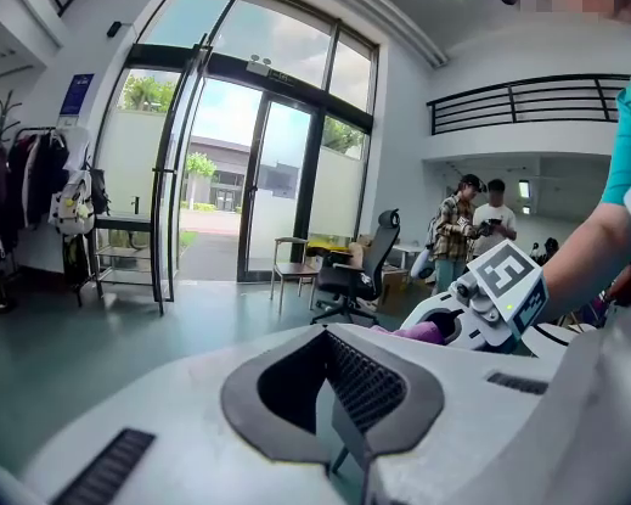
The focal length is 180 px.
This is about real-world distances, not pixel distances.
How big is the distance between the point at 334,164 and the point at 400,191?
1.167 meters

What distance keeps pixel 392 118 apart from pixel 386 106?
21.4cm

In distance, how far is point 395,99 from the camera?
7.332ft

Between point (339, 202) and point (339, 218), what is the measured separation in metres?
0.235

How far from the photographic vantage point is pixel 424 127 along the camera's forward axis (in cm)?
262.2

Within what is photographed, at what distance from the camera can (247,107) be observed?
1.734 meters

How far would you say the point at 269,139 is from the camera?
75.77 inches

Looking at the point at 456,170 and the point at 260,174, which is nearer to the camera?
the point at 260,174

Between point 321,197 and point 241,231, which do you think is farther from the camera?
point 321,197

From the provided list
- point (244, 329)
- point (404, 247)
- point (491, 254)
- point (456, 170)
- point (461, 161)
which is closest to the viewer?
point (491, 254)

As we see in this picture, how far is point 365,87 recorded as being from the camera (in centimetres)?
229.1

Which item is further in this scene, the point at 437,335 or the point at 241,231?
the point at 241,231

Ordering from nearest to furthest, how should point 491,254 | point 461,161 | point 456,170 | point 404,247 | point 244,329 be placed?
point 491,254 → point 244,329 → point 404,247 → point 461,161 → point 456,170

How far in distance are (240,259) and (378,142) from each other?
254.8 cm

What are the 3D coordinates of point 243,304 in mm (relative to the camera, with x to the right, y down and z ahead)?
(-717, 532, 1767)

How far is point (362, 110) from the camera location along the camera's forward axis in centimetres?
237.5

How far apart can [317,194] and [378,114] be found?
165.2 cm

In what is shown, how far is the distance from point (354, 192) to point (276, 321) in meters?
2.105

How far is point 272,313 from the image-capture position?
1718 mm

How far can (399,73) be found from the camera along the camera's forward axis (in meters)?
2.133

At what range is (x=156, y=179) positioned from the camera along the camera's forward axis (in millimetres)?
1093

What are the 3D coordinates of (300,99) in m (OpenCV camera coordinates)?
(-0.199, -1.933, 1.866)

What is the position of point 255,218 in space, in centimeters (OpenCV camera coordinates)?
(-71.5, -40.1, 211.5)
